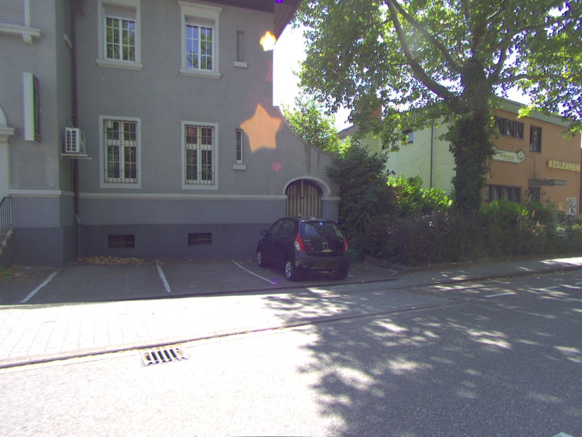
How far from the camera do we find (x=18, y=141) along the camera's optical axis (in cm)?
902

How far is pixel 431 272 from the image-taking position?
9.78 m

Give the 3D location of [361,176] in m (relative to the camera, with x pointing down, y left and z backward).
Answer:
(-1.52, -2.60, -13.50)

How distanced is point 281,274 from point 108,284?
4068mm

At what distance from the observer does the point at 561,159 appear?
23559 mm

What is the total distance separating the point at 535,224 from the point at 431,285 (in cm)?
1109

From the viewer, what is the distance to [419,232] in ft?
35.5

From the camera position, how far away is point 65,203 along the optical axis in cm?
1018

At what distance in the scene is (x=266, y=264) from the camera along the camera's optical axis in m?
10.9

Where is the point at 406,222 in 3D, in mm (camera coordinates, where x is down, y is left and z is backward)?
(108, -3385, -10707)

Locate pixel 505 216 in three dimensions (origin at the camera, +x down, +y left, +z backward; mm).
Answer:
(-85, -8299, -14304)

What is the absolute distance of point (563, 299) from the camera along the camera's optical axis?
7.23 m

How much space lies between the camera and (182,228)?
39.0 feet

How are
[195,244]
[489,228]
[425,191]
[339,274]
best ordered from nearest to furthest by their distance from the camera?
[339,274] → [195,244] → [489,228] → [425,191]

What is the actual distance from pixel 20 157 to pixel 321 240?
806 cm

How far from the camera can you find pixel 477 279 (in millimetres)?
9414

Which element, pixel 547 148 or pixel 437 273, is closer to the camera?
pixel 437 273

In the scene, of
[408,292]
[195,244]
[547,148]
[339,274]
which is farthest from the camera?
[547,148]

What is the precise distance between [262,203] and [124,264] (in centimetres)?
500

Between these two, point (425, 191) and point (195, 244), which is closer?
point (195, 244)

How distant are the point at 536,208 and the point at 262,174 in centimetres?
1552

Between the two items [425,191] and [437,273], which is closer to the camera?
[437,273]

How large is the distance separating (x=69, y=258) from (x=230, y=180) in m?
5.49
